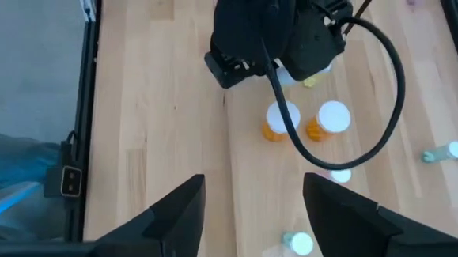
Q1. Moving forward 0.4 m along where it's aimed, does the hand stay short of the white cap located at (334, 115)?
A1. No

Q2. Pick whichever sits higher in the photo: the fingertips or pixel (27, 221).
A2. The fingertips

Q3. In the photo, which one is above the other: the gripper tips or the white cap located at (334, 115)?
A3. The white cap located at (334, 115)

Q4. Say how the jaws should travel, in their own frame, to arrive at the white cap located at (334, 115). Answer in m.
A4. 0.128 m right, 0.034 m down, 0.244 m forward

